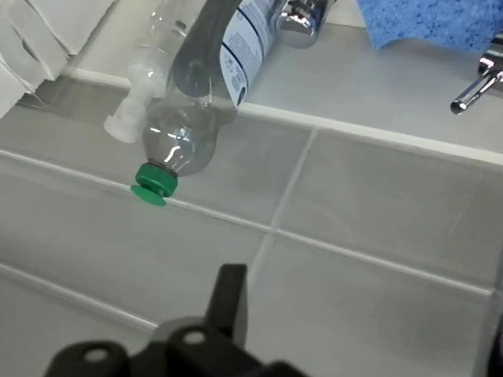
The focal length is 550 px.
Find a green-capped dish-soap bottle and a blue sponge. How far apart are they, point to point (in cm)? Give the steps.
Green-capped dish-soap bottle: pixel (206, 62), depth ≈ 41.1 cm
Blue sponge: pixel (430, 6), depth ≈ 41.8 cm
Difference in the image plane ≈ 17.6 cm
Depth difference = 41.8 - 41.1 = 0.7 cm
Distance = √(difference in the image plane² + depth difference²) = √(17.6² + 0.7²) = 17.6 cm
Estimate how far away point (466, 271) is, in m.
0.39
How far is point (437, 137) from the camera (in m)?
0.43
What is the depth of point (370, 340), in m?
0.39
